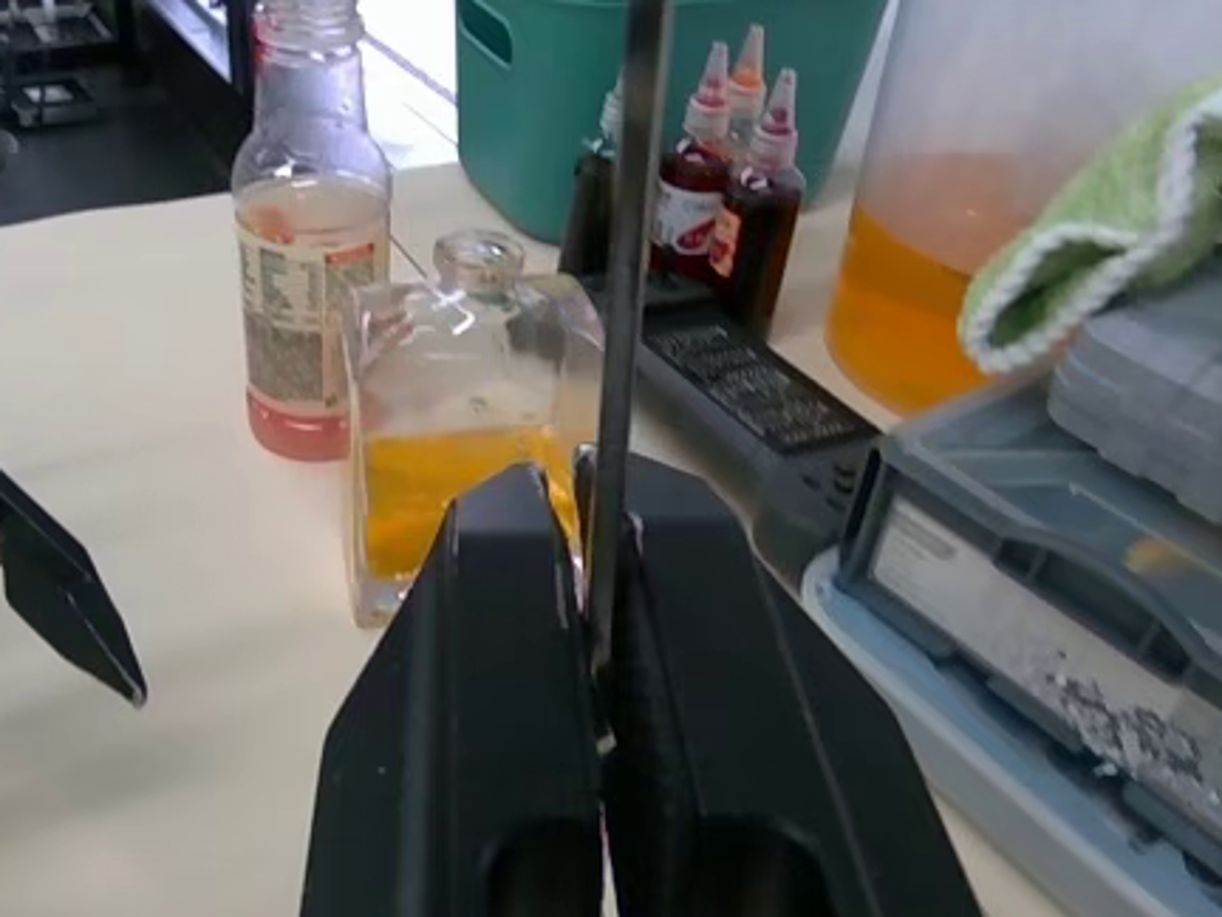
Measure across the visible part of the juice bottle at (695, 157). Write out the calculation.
Actual span ≈ 11.3 cm
Edges: (674, 274), (717, 43)
Span in pixels = √((717 - 674)² + (274 - 43)²) = 235 px
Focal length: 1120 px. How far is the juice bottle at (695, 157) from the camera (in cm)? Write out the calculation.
Distance from the camera = focal length · actual span / span in pixels = 1120 · 11.3 / 235 = 53.9 cm
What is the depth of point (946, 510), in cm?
35.3
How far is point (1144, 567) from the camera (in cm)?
32.2
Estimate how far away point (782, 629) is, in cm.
7.0
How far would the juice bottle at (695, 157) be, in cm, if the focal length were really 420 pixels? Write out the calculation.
Distance from the camera = focal length · actual span / span in pixels = 420 · 11.3 / 235 = 20.2 cm
